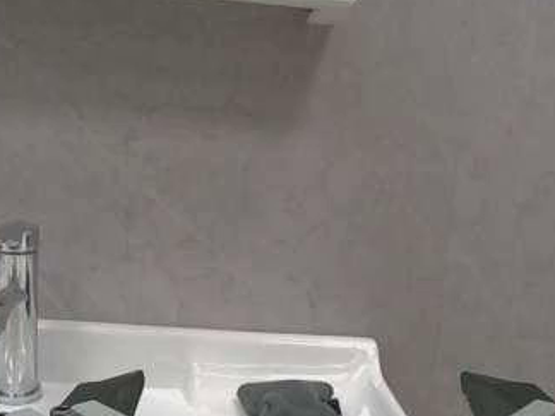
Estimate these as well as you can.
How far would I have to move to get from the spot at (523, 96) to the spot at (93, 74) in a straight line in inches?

19.5 inches

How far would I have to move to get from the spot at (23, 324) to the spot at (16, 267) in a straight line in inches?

2.4 inches

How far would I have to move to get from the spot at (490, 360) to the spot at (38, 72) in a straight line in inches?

24.9 inches

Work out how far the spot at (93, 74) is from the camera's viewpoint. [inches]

29.2 inches

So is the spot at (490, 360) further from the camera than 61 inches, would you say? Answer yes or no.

No

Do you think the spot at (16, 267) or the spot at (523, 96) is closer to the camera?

The spot at (16, 267)

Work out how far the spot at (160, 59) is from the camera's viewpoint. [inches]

29.4 inches

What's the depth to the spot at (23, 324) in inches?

27.0 inches

